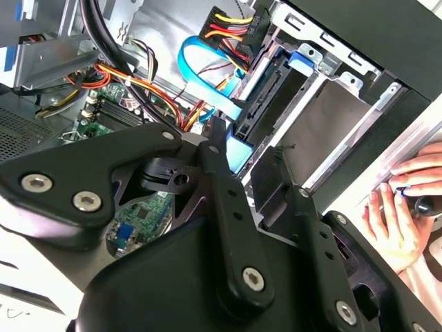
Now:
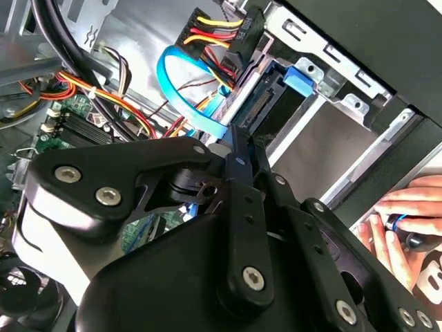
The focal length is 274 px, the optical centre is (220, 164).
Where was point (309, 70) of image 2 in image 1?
[310, 53]
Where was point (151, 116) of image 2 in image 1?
[175, 99]
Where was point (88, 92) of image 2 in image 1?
[123, 80]
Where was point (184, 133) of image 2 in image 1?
[205, 113]
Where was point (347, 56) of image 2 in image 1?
[340, 41]
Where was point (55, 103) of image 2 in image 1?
[92, 91]
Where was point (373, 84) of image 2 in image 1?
[364, 63]
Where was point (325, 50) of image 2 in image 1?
[321, 37]
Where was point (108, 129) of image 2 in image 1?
[138, 112]
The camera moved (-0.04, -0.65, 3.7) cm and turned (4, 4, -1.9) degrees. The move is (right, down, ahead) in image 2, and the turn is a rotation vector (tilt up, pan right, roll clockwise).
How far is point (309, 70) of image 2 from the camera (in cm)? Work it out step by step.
In image 1: (310, 53)
Lens distortion: small
With the camera's turn undone = (310, 53) rotated by (-4, -4, 1.9) degrees = (290, 79)
Shift in x = 290 - 309 = -19 px
Pixels from centre = 290 - 220 = 70 px
Depth = (focal length · move right - pixels from centre · move ahead) / shift = (274 · (-0.04) - 70 · 3.7) / (-19) = (-10.96 - 259) / (-19) = -269.96 / (-19) = 14.2 cm
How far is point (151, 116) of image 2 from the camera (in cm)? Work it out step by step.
In image 1: (175, 99)
Lens distortion: small
With the camera's turn undone = (175, 99) rotated by (-4, -4, 1.9) degrees = (158, 116)
Shift in x = 158 - 151 = 7 px, too small to triangulate
Estimated depth ≈ 31.9 cm
